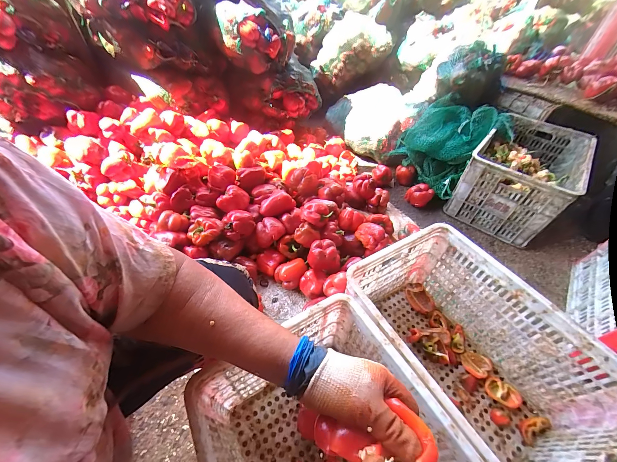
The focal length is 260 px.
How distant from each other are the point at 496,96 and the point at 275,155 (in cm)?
110.2

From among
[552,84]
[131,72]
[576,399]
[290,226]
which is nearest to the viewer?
[576,399]

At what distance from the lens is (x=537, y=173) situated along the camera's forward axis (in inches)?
41.69

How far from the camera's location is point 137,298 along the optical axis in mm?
253

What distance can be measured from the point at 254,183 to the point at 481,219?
3.091 feet

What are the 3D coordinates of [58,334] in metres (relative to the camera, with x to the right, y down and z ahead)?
(-0.175, 0.073, 0.182)

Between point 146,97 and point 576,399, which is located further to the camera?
point 146,97

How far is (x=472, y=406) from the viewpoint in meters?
0.666

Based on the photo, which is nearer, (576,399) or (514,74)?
(576,399)

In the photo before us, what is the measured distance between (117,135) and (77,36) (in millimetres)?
479

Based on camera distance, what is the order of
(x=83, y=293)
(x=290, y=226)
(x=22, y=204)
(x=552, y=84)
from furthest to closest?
1. (x=552, y=84)
2. (x=290, y=226)
3. (x=83, y=293)
4. (x=22, y=204)

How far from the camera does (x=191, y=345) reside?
0.297 m

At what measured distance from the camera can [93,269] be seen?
206mm

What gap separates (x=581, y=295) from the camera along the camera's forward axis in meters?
0.847

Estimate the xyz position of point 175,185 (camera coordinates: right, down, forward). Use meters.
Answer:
(-0.453, -0.154, 0.885)

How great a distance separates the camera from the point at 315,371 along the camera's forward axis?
0.264 m

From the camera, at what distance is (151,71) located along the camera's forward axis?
1.101 metres

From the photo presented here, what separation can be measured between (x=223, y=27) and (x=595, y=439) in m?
1.647

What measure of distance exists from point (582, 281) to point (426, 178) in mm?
646

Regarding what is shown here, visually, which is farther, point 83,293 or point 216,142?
point 216,142

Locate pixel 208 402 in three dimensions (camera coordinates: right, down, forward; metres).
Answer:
(-0.193, 0.330, 0.500)

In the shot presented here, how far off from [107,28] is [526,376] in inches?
68.65

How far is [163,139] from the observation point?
3.189ft
